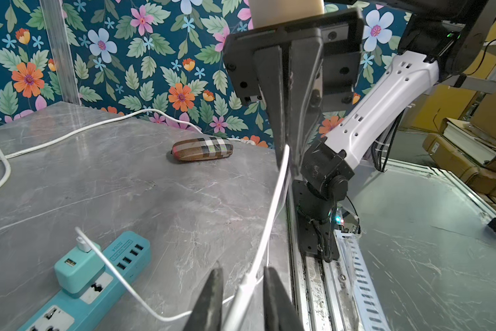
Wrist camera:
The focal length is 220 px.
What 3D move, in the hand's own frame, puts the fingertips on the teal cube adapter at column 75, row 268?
18.6 cm to the left, 12.6 cm down, 10.0 cm forward
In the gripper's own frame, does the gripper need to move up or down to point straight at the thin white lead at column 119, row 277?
down
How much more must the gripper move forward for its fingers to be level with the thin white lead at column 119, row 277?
12.2 cm
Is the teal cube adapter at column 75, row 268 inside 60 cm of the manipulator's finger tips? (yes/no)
yes
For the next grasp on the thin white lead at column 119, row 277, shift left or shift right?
left
